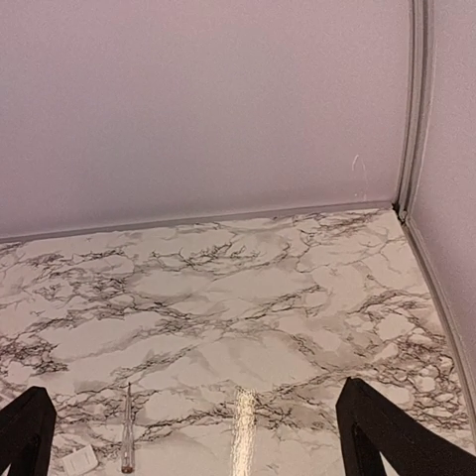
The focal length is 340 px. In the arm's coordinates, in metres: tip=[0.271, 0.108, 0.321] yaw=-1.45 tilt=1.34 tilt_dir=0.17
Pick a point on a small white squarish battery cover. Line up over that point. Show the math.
Small white squarish battery cover: at (80, 461)
Going straight down, the gripper lands: below the picture
Error right in the picture: about -0.215 m
Error up in the picture: about 0.049 m
Picture right, in the arm's axes = (cos(yaw), sin(yaw)) = (cos(-1.45), sin(-1.45)) = (0.121, -0.993)
Picture up, in the arm's axes = (-sin(yaw), cos(yaw)) = (0.993, 0.121)
Move = error right * picture right + error up * picture up = -0.215 * (0.121, -0.993) + 0.049 * (0.993, 0.121) = (0.023, 0.219) m
Target = tip + move = (0.271, 0.108) + (0.023, 0.219) = (0.294, 0.327) m
Length of the move = sqrt(0.023^2 + 0.219^2) = 0.220 m
Already lined up (within 0.02 m)? 0.220 >= 0.02, so no
